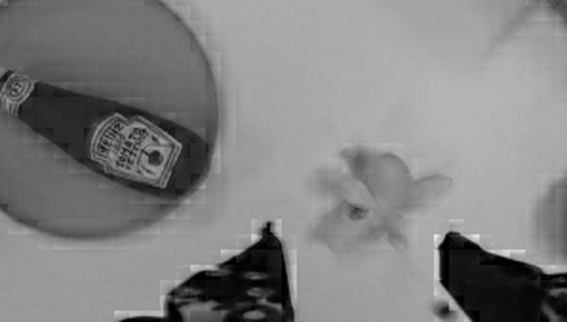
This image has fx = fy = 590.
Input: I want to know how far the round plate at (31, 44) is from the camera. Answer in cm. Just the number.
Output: 54.6
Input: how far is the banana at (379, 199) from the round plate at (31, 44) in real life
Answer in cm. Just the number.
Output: 36.5
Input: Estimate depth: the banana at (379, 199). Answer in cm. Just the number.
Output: 57.7
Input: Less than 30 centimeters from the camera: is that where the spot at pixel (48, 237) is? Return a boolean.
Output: false
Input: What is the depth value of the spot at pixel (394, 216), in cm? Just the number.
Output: 58.0
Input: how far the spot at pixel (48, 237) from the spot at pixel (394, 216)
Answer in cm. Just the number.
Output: 33.7
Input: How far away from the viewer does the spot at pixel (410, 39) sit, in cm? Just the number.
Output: 58.3
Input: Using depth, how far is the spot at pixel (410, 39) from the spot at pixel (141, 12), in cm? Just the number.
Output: 26.2
